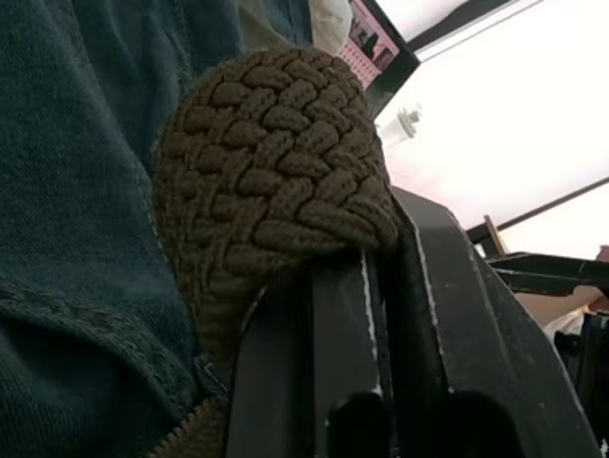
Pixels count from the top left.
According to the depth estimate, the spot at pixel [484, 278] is 72 millimetres from the camera.
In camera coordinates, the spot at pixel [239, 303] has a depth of 76 millimetres.
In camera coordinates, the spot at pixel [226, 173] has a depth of 78 millimetres.
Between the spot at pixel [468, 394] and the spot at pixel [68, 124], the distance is 145 millimetres.
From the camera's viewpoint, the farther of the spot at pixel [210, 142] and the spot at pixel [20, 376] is the spot at pixel [20, 376].
